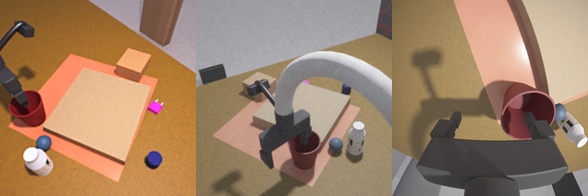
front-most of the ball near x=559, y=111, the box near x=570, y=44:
box
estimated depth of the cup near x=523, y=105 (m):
0.249
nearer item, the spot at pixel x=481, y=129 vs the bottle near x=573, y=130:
bottle near x=573, y=130
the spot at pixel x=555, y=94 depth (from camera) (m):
0.201
